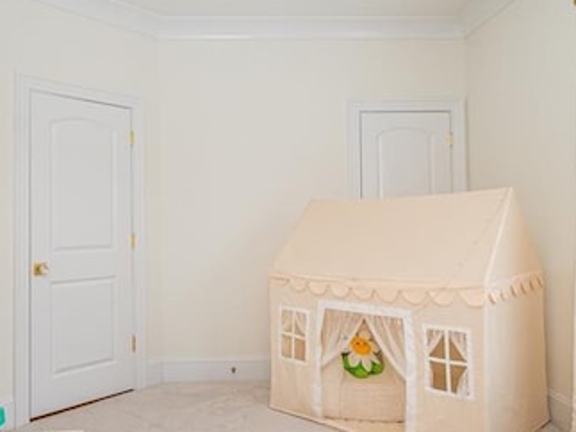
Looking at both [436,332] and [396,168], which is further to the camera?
[396,168]

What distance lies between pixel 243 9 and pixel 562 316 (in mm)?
2785

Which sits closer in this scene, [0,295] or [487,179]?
[0,295]

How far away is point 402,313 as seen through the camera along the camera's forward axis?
90.1 inches

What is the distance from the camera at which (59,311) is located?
8.97 feet

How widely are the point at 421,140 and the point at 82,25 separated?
8.35 feet

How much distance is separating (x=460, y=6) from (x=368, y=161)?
122 cm

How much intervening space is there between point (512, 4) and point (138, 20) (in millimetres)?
2465

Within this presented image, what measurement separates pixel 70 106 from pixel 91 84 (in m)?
0.23

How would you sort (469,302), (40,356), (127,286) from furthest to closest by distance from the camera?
(127,286)
(40,356)
(469,302)

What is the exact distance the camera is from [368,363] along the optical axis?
2.65 m

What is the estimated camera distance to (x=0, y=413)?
6.56ft

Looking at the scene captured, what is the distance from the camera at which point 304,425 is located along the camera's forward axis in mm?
2550

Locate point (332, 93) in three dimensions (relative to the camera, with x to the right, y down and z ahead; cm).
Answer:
(31, -91, 358)

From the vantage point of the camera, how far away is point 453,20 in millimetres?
3624

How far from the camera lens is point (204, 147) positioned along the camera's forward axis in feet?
11.3

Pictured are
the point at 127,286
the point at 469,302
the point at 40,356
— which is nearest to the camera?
the point at 469,302

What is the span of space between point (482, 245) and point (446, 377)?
25.2 inches

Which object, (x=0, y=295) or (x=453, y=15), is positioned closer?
(x=0, y=295)

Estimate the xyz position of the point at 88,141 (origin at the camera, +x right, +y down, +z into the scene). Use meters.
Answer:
(-1.34, -0.49, 2.94)

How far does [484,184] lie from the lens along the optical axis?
343cm

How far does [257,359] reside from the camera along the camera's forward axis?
3377mm

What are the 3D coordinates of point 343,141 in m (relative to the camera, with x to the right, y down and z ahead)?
(0.39, -0.55, 3.59)
